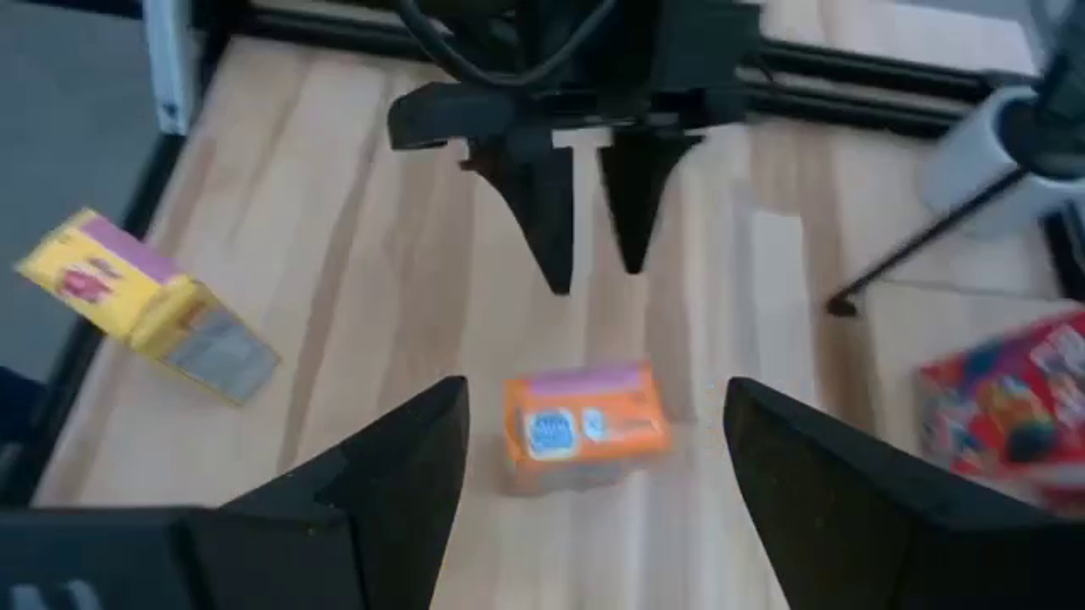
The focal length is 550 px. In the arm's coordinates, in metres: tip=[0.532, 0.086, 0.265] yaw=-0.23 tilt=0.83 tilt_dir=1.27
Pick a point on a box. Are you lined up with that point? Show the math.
Box: at (122, 285)
Where the gripper would land, going straight down: (528, 527)
Error right in the picture: about -0.186 m
Error up in the picture: about 0.083 m
Picture right, in the arm's axes = (cos(yaw), sin(yaw)) = (cos(-0.23), sin(-0.23)) = (0.974, -0.228)
Picture up, in the arm's axes = (-sin(yaw), cos(yaw)) = (0.228, 0.974)
Move = error right * picture right + error up * picture up = -0.186 * (0.974, -0.228) + 0.083 * (0.228, 0.974) = (-0.162, 0.123) m
Goal = tip + move = (0.532, 0.086) + (-0.162, 0.123) = (0.370, 0.209) m
Length of the move = sqrt((-0.162)^2 + 0.123^2) = 0.203 m
Lined up (within 0.02 m)? 0.203 >= 0.02, so no
